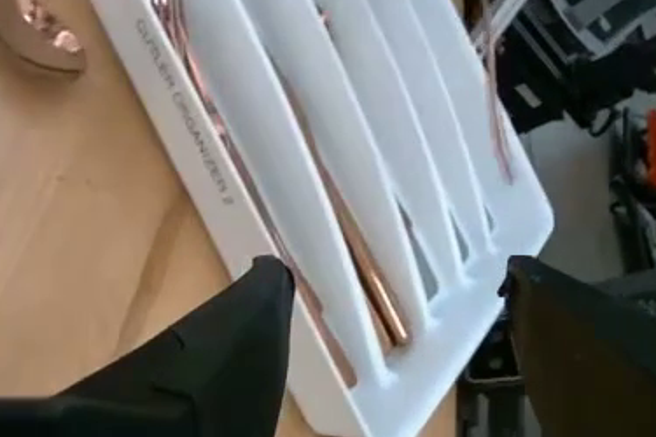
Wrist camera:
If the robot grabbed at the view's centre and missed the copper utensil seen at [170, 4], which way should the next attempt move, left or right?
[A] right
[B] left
[B]
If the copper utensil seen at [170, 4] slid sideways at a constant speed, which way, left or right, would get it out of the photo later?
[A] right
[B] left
[A]
